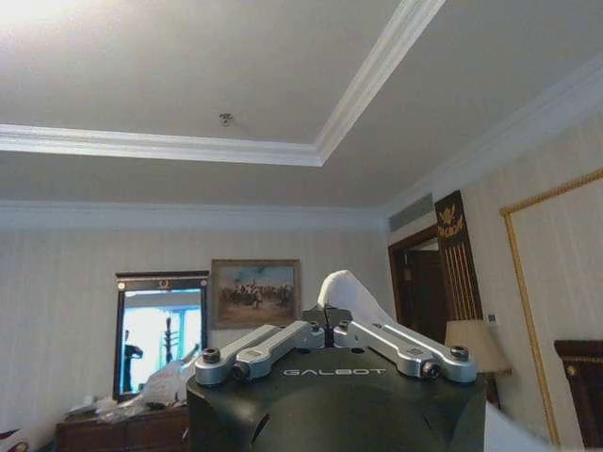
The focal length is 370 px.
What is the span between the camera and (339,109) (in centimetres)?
225.6

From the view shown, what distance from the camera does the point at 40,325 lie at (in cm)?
285.2

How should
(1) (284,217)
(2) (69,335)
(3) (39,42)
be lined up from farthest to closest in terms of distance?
(1) (284,217) > (2) (69,335) > (3) (39,42)

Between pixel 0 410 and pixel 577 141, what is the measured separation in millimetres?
4073

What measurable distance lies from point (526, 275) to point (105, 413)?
2.820 m

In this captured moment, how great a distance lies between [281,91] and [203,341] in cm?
212.2

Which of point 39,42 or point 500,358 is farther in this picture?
point 500,358

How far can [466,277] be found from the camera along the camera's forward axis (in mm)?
2679

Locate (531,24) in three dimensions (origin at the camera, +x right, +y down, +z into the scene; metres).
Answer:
(0.960, -0.868, 1.559)

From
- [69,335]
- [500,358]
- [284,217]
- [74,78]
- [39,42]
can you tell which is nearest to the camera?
[39,42]

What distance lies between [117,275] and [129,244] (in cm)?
29.8

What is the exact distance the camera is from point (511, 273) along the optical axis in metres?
2.328

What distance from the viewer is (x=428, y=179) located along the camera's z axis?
3119 millimetres

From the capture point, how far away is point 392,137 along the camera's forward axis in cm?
244.1

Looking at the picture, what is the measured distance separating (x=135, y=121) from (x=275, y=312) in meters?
1.959

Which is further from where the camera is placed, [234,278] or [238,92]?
[234,278]

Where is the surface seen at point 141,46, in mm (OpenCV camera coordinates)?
(-733, -831, 1665)

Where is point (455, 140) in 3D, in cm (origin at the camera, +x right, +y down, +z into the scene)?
(103.8, -61.6, 254.2)

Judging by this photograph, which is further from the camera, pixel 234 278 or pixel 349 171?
pixel 234 278

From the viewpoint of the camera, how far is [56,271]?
9.781 feet

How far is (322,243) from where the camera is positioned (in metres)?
3.688

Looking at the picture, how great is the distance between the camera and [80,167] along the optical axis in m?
2.496

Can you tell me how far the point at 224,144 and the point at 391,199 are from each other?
180.2 centimetres
